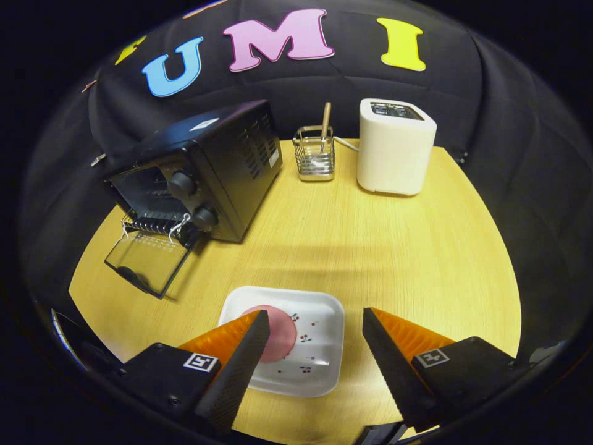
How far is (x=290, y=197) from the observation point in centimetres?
39.0

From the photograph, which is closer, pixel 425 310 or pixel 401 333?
pixel 401 333

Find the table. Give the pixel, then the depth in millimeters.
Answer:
(410, 259), 244 millimeters

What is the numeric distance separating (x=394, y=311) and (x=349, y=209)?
0.669 feet

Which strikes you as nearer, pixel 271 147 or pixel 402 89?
pixel 271 147

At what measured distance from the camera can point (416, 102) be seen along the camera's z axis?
49.3cm

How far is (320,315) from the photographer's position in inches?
8.42

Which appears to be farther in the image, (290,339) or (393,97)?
(393,97)

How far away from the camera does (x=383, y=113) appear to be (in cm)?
30.4

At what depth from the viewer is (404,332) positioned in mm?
89

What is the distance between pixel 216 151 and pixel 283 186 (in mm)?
212

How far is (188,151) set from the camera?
189 mm

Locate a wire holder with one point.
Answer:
[314, 154]

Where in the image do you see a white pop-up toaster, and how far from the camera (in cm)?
(395, 148), 26.4 cm

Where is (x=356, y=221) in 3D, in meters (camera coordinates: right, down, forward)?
(0.095, -0.002, 0.315)

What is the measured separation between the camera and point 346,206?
0.346m

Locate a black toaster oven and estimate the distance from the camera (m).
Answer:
(212, 167), 0.224 m

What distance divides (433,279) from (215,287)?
31.0cm

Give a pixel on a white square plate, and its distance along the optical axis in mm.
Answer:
(317, 346), 186 mm

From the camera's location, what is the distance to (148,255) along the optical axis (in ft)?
1.135

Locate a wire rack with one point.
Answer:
[154, 224]

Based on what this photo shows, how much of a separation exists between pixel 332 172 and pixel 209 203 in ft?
0.831

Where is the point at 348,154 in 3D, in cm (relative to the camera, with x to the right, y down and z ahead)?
(13.1, -20.7, 49.1)
